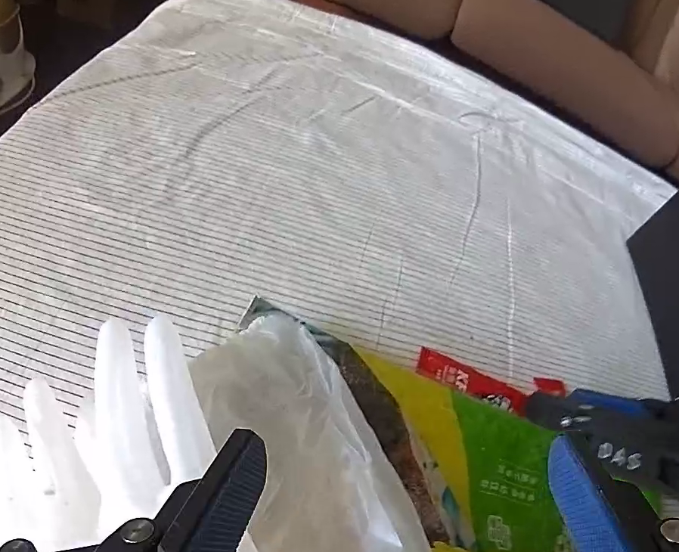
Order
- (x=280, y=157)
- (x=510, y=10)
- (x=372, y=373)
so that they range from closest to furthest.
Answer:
(x=372, y=373)
(x=280, y=157)
(x=510, y=10)

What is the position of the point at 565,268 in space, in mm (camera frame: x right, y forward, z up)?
(186, 354, 9)

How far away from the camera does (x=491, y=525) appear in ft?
0.663

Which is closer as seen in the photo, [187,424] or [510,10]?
[187,424]

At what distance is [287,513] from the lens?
0.144 meters

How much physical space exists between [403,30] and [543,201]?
0.679 meters

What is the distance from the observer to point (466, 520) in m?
0.201

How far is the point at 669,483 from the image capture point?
12.8 centimetres

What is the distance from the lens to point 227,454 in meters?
0.100

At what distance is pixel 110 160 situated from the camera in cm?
27.0

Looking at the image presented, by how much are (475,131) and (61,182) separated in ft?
1.178

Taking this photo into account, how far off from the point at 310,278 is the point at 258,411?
0.110m

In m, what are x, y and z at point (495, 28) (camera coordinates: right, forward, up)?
(0.310, 0.854, 0.534)

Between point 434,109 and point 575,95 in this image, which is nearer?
point 434,109

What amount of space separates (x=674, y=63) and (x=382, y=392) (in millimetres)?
1607

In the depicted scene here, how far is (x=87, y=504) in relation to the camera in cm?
12.2

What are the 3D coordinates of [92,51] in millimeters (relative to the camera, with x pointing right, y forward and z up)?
(-651, 984, 581)

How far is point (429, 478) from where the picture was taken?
0.211m

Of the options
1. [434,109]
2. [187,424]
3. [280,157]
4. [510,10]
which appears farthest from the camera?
[510,10]

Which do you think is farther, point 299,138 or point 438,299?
point 299,138

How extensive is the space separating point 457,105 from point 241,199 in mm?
267

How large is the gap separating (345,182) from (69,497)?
0.853ft

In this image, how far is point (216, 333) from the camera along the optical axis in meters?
0.227
